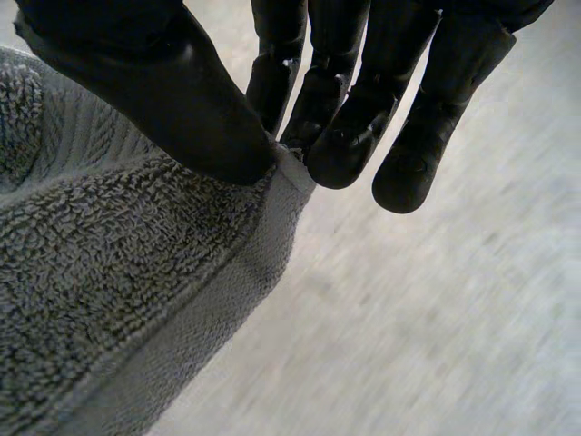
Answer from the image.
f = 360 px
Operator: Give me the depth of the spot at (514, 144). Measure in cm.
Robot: About 73.3 centimetres
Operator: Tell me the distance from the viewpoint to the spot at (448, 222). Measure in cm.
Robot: About 62.8 centimetres
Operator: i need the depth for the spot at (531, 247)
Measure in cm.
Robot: About 63.0 centimetres
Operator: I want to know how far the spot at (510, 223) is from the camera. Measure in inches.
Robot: About 25.4 inches
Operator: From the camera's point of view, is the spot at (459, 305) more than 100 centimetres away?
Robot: No
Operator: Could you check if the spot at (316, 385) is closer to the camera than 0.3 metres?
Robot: No
